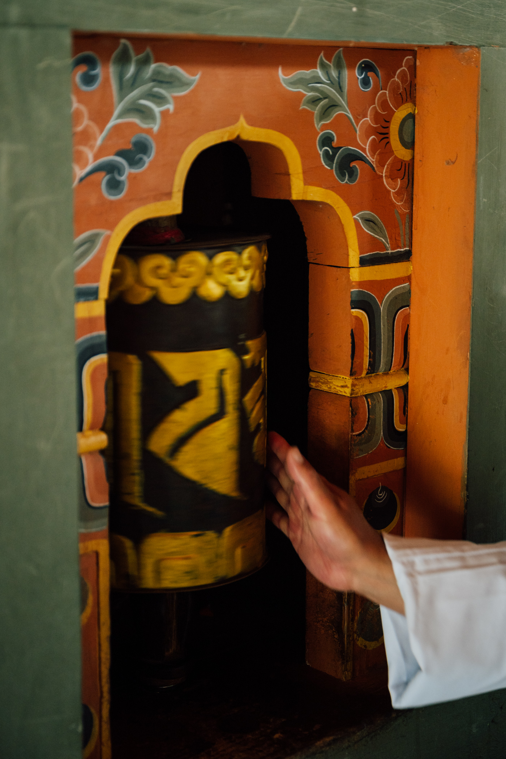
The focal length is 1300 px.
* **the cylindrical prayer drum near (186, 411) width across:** 0.15 metres.
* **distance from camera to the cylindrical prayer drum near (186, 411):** 1.23 metres.
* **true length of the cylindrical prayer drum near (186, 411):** 0.33 metres.
